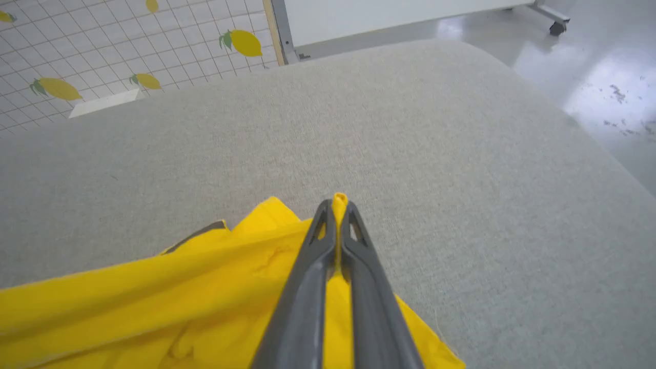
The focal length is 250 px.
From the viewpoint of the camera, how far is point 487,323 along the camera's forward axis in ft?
0.575

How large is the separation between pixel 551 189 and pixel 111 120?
530 mm

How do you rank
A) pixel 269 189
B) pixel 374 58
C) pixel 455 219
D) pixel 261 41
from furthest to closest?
pixel 261 41
pixel 374 58
pixel 269 189
pixel 455 219

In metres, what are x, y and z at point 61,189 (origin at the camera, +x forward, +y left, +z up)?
(0.263, 0.292, -0.007)

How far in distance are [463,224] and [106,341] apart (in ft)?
0.862

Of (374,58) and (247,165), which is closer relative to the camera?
(247,165)

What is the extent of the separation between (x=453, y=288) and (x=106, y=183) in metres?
0.348

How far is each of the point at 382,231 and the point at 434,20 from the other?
128.0cm

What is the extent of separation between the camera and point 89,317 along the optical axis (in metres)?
0.140

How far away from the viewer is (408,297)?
186 millimetres

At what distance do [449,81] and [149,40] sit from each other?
0.835 m

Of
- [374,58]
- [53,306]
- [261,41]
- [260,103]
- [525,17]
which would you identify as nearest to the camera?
[53,306]

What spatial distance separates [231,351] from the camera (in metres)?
0.146

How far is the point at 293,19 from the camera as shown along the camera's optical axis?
0.949 m

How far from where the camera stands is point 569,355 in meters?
0.160

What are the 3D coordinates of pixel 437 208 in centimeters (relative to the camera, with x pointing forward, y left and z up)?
(22.5, -9.7, -2.2)

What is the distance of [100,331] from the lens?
0.140 m

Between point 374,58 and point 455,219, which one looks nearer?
point 455,219

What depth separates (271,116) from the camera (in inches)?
12.19

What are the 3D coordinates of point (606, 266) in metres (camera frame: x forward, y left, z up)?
(0.191, -0.222, -0.066)

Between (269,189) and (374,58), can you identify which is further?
(374,58)

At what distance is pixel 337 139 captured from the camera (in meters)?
0.277

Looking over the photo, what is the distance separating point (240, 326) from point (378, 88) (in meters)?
0.305
